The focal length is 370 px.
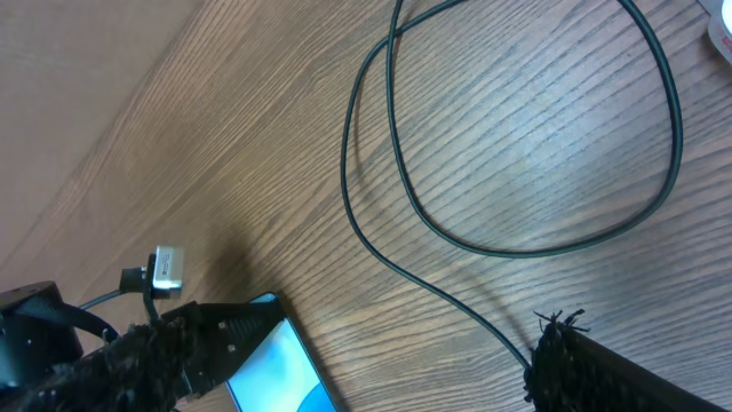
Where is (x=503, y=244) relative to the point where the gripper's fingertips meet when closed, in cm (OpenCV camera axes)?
(10.7, -0.5, 18.4)

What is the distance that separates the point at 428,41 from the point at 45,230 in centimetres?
73.5

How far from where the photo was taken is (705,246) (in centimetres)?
22.3

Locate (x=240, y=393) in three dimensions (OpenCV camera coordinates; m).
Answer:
(-0.113, 0.175, 0.343)

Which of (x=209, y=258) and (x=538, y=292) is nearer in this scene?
(x=538, y=292)

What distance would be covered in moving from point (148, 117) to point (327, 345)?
0.368 metres

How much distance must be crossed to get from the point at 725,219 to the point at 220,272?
44.5 centimetres

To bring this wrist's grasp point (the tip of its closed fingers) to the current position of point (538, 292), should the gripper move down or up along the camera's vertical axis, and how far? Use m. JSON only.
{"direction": "down", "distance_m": 0.030}

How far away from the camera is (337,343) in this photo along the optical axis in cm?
36.1

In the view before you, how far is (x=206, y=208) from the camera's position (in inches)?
17.22

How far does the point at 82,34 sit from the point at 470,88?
40.5 cm

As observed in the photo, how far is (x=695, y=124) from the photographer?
22.0 cm

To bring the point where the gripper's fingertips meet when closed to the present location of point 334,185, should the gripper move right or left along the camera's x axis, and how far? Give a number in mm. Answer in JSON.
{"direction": "left", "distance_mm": 26}

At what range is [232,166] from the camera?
0.411 meters

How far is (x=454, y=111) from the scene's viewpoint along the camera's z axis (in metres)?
0.289

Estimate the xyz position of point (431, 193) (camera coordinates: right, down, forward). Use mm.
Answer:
(56, -8, 304)

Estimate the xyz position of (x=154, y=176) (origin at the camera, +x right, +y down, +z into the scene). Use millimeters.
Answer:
(-271, -36, 482)

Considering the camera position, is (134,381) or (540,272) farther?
(540,272)

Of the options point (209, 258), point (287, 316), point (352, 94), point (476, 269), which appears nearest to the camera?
point (476, 269)

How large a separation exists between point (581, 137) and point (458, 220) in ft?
0.338

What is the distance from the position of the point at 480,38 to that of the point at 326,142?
0.157 meters

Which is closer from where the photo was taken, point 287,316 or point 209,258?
point 287,316

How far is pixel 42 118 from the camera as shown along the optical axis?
0.465 m

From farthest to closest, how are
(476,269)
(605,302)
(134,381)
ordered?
(476,269), (605,302), (134,381)

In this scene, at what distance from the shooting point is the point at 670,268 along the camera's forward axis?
232mm

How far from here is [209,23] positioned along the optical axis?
1.345 feet

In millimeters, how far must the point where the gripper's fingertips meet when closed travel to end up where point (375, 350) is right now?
266
